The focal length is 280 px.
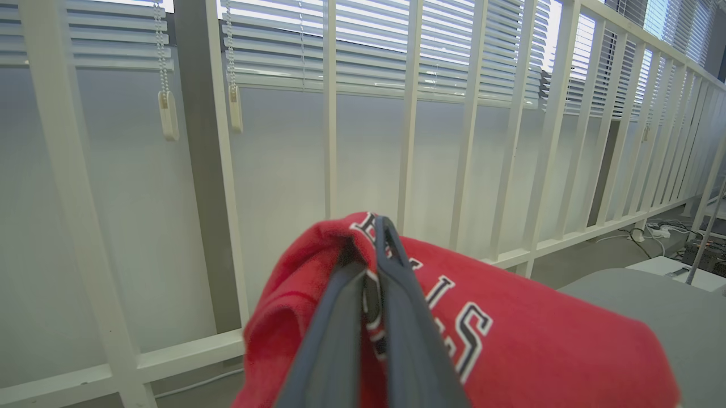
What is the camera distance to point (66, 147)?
0.360 m

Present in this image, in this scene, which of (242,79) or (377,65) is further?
(377,65)

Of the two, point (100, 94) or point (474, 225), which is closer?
point (100, 94)

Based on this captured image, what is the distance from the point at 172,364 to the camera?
1.627 ft

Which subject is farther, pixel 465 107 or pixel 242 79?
pixel 465 107

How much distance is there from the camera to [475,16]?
0.676 metres

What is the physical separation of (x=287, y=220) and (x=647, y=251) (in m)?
1.827

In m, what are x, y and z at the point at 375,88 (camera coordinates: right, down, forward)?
(0.030, -0.264, 0.635)

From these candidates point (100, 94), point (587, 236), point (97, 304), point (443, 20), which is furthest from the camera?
point (587, 236)

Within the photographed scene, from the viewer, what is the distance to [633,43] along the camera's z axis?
107.1 centimetres

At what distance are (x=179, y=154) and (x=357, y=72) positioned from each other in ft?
1.494

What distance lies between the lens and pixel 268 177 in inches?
29.12

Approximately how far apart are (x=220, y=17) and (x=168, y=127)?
0.691 ft

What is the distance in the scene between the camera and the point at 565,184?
1075 millimetres

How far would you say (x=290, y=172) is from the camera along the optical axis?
0.771 m

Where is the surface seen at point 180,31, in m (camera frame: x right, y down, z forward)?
(-0.317, -0.300, 0.468)

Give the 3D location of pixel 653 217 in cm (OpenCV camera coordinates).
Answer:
(182.8, 9.3, 165.7)

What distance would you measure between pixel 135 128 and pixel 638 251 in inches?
84.74

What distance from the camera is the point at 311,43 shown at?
0.559 meters

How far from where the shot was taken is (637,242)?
4.781ft

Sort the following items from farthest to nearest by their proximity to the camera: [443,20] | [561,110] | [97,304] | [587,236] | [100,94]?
[587,236] → [561,110] → [443,20] → [100,94] → [97,304]

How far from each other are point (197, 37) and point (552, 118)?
1.014 metres

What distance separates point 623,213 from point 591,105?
0.785m
